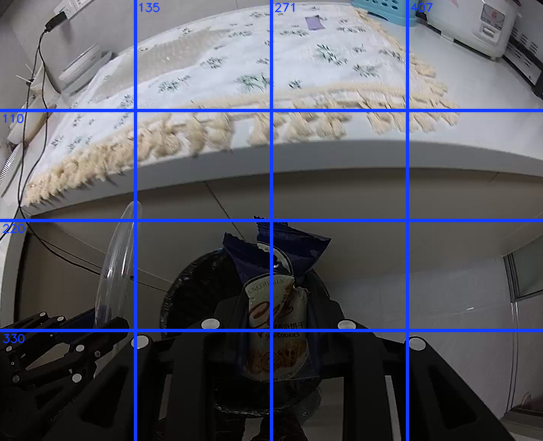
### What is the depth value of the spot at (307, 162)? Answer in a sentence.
Looking through the camera, the spot at (307, 162) is about 195 millimetres away.

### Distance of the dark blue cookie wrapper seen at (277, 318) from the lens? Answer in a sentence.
From where the picture was taken, the dark blue cookie wrapper seen at (277, 318) is about 88 millimetres away.

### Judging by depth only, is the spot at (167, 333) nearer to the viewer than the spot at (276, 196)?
No

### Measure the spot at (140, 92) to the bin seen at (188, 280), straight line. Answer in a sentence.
The distance separating the spot at (140, 92) and the bin seen at (188, 280) is roughly 307 millimetres.

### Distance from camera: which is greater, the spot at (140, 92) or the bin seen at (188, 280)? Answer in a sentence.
Of the spot at (140, 92) and the bin seen at (188, 280), the more distant from the viewpoint is the bin seen at (188, 280).

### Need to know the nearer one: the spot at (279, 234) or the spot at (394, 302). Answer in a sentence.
In the comparison between the spot at (279, 234) and the spot at (394, 302), the closer to the camera is the spot at (279, 234).

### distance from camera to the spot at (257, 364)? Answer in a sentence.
The z-distance from the camera to the spot at (257, 364) is 82 millimetres.

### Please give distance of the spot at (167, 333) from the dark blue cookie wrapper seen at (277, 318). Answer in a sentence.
The estimated distance from the dark blue cookie wrapper seen at (277, 318) to the spot at (167, 333) is 338 millimetres.

